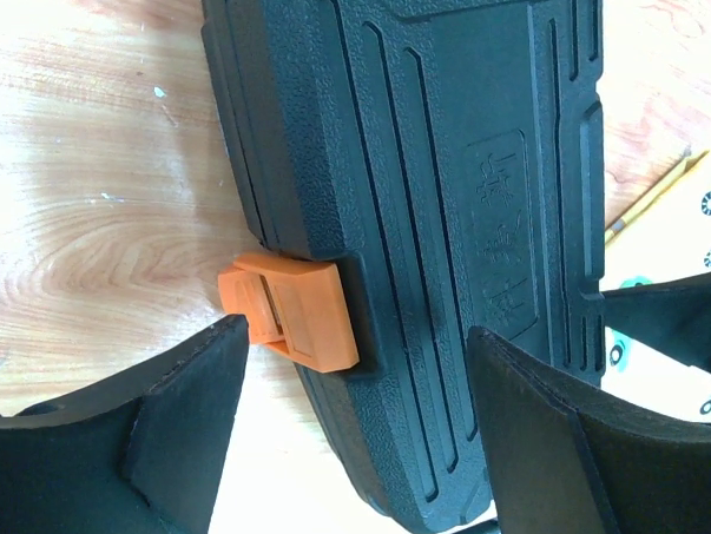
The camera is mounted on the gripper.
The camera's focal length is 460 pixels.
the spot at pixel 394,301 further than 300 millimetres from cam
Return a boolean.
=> False
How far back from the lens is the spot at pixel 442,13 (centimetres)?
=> 13.3 centimetres.
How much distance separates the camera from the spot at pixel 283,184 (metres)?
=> 0.131 metres.
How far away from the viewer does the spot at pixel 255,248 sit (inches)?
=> 7.4 inches.
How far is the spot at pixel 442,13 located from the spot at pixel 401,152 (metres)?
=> 0.042 metres.
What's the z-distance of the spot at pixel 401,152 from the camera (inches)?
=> 5.3 inches.
